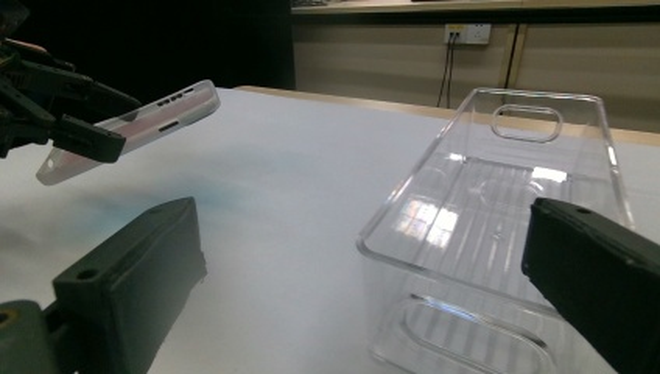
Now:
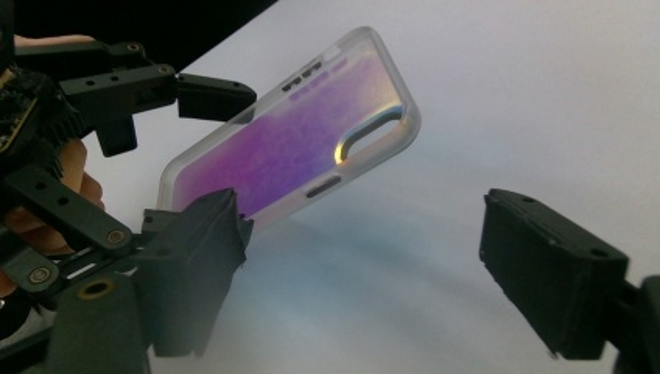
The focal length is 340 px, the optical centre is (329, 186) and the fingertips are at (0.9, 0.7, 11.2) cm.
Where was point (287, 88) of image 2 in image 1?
[160, 104]
